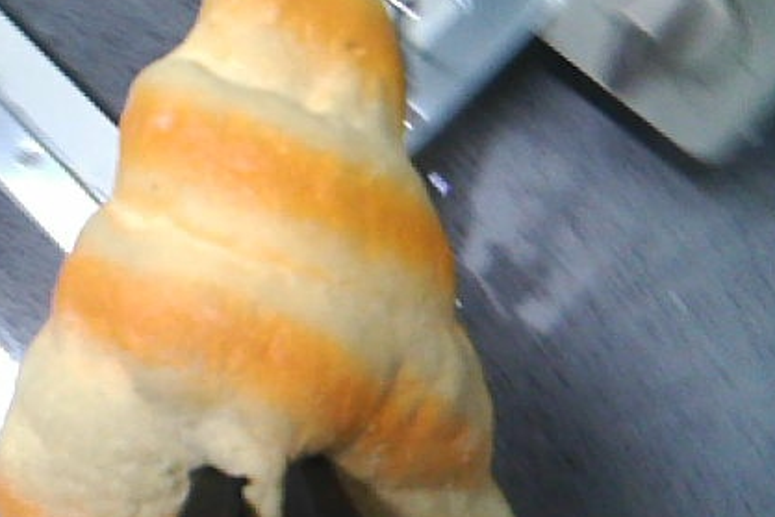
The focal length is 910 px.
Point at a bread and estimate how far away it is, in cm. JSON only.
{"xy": [251, 319], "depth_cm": 11.2}
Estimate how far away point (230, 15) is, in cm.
13.2
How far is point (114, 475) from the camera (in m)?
0.113
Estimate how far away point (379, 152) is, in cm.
12.9
